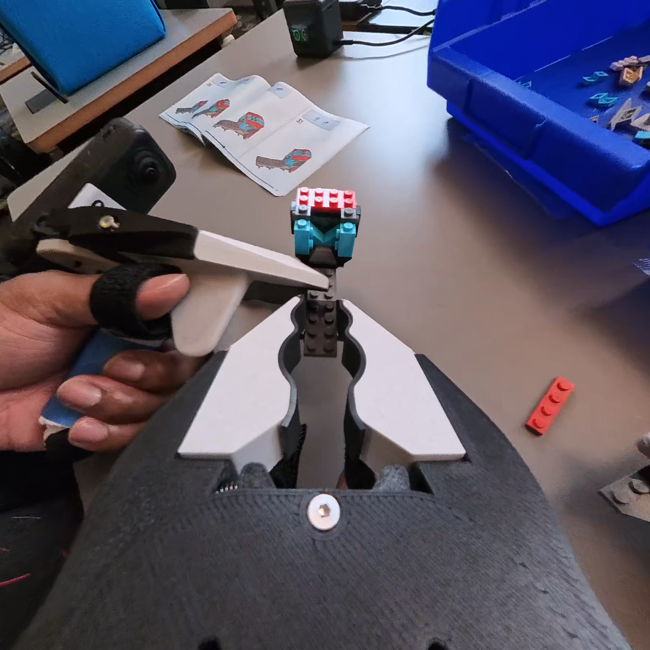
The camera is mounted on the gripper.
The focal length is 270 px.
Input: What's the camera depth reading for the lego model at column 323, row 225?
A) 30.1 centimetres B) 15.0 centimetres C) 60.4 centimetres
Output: B)
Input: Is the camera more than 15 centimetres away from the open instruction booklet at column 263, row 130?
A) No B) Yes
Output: B)
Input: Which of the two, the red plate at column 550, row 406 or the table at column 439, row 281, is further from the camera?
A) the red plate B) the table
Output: B)
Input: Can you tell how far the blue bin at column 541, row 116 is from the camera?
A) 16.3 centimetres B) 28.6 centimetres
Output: A)
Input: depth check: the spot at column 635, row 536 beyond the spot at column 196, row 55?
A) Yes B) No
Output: B)
